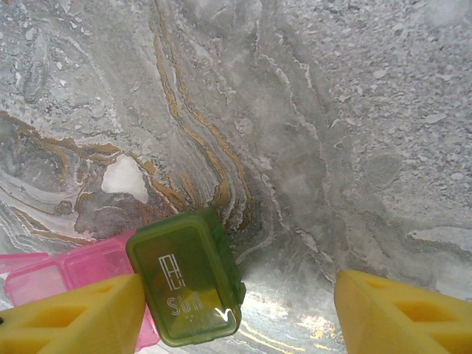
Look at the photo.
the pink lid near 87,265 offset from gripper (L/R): 0.056 meters left
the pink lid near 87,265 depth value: 0.105 meters
